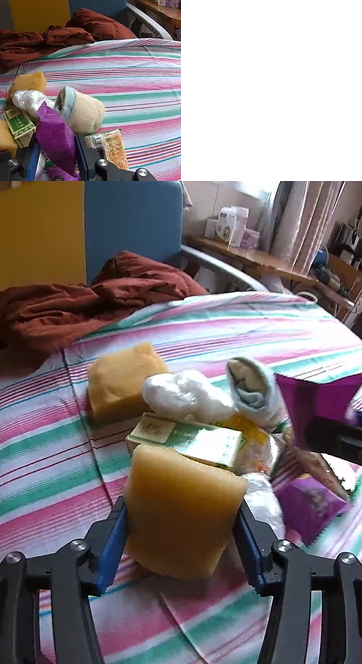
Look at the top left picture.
Say the depth of the cracker pack at (113,149).
[a] 3.1 inches
[b] 6.4 inches
b
depth from camera for the spot at (72,77)
[a] 11.3 inches
[b] 5.6 inches
a
What is the range offset of the rolled sock at (80,112) behind the purple packet at (58,140)?
[a] 1.8 inches
[b] 3.0 inches
[c] 9.0 inches
[d] 5.2 inches
b
How much distance separates the camera from the spot at (94,121)?
[a] 7.3 inches
[b] 10.8 inches
a
